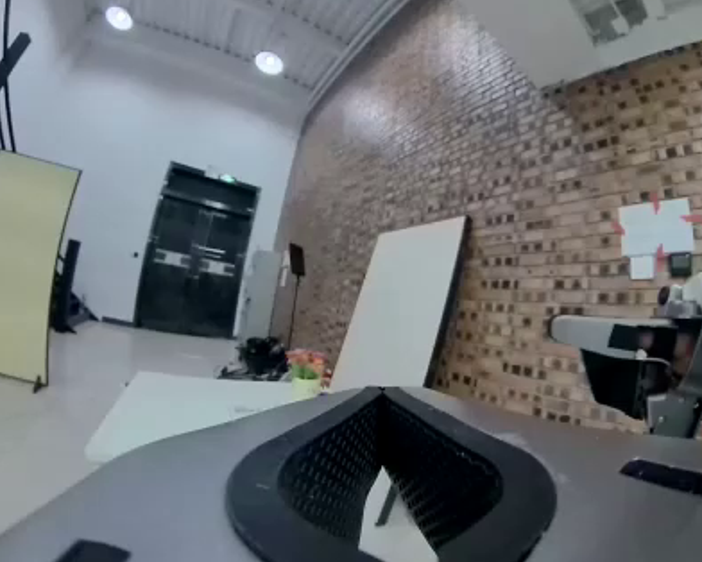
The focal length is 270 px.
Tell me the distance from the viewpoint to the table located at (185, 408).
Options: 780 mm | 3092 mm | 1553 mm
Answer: 780 mm
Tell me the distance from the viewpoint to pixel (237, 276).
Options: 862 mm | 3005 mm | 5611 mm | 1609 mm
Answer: 5611 mm
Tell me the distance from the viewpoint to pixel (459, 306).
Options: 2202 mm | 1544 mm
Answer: 1544 mm
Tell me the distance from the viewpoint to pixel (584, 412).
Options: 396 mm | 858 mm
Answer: 858 mm
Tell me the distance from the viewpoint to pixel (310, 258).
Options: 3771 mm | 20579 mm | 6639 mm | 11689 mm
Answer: 3771 mm
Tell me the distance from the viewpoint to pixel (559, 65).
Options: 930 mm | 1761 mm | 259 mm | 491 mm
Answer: 930 mm
